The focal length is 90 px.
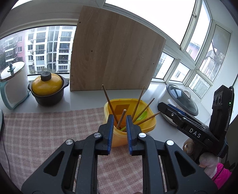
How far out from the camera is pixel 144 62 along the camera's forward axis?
534 millimetres

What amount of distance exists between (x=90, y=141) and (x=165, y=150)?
0.214 ft

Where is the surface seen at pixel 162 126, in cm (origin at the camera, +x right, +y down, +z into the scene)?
(23.2, 17.3, 43.4)

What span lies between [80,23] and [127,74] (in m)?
0.378

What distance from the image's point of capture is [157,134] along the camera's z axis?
386 mm

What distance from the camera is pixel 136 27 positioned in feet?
1.234

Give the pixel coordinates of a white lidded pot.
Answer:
(13, 83)

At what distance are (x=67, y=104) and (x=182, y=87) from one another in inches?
58.95

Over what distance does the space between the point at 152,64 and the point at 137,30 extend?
0.851ft

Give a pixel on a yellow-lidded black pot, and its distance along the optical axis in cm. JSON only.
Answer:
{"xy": [47, 88], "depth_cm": 26.8}

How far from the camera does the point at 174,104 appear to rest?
39.6 cm

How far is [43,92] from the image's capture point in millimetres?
255

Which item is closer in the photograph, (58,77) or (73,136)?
(73,136)

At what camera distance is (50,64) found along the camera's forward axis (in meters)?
0.400

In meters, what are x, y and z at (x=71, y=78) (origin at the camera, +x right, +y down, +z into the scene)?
(-0.228, -0.075, 0.389)

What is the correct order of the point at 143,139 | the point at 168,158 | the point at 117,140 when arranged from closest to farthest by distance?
the point at 168,158, the point at 143,139, the point at 117,140

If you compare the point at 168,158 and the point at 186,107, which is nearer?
the point at 168,158

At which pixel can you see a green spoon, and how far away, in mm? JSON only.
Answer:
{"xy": [142, 116], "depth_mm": 293}

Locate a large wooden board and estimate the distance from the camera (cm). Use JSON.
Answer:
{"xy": [113, 51], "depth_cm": 40.7}

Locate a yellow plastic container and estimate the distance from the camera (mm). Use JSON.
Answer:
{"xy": [149, 123], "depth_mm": 260}

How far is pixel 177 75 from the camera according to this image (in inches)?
44.09

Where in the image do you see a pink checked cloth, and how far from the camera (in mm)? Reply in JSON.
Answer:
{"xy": [44, 127], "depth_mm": 235}

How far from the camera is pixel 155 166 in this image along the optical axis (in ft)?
0.144
